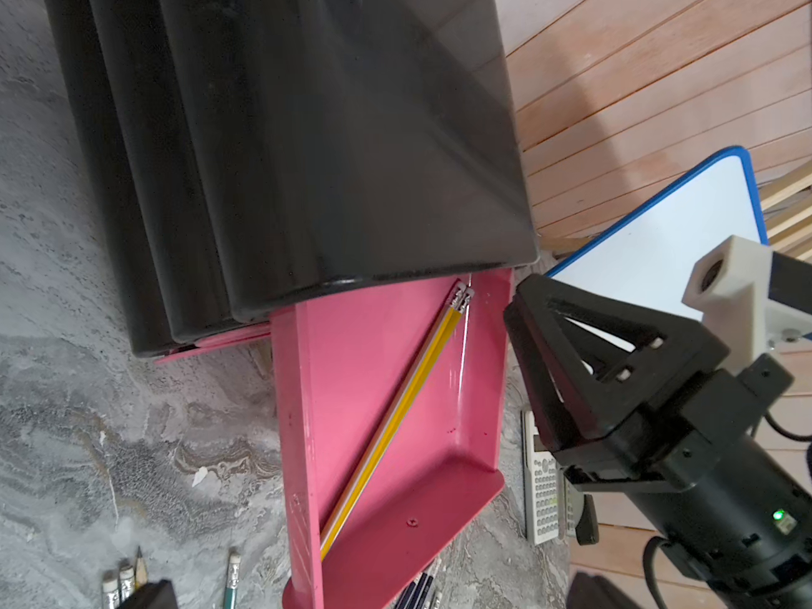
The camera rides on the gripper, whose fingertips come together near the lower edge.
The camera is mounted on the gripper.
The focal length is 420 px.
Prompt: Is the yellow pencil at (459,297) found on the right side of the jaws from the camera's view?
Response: yes

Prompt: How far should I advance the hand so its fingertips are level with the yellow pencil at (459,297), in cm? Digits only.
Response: 18.9

